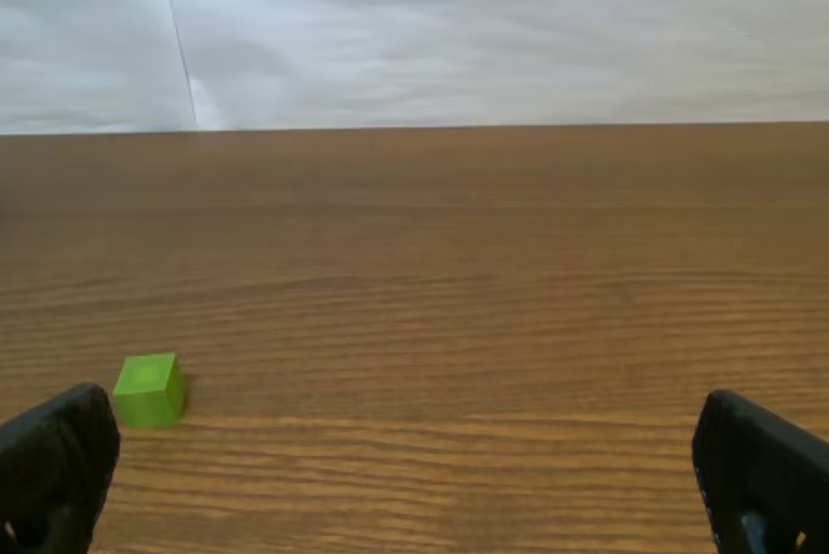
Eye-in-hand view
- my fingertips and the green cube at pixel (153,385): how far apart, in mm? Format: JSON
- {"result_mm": 237}
